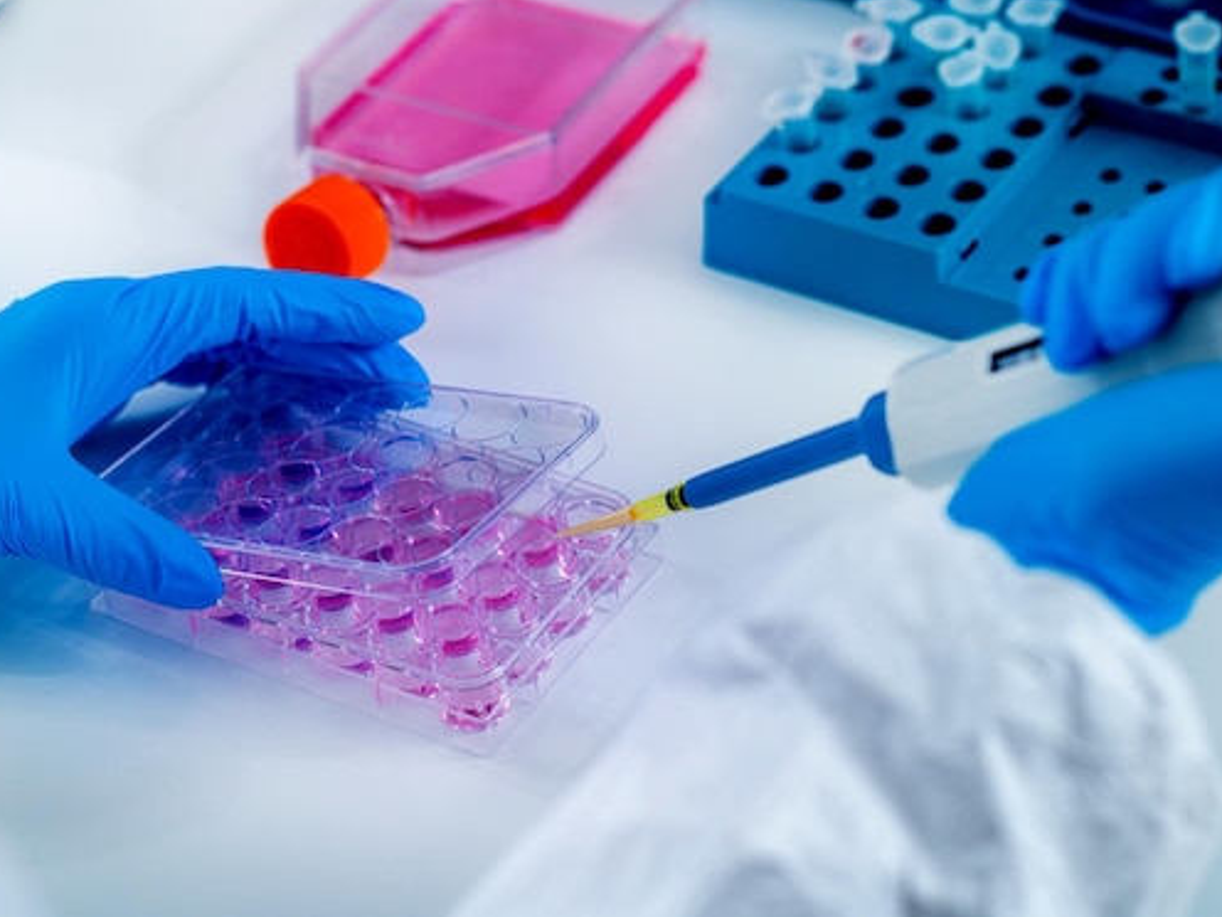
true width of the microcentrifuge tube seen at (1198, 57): 0.012 m
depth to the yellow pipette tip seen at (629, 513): 0.843 m
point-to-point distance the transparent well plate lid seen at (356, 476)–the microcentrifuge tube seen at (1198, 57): 0.281 m
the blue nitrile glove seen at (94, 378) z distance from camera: 0.881 m
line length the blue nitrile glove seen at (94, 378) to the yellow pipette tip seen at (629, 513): 0.150 m
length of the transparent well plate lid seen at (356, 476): 0.127 m
